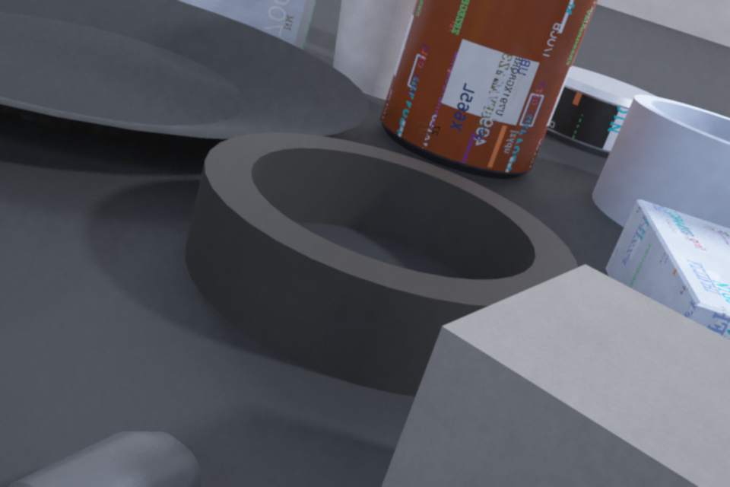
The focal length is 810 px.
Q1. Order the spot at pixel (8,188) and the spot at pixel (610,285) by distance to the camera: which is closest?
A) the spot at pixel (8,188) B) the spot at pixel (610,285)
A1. B) the spot at pixel (610,285)

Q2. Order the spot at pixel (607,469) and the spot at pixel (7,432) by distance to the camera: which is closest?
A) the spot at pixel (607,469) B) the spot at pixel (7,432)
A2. A) the spot at pixel (607,469)

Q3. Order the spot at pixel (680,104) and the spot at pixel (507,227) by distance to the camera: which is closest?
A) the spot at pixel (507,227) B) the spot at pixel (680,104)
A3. A) the spot at pixel (507,227)

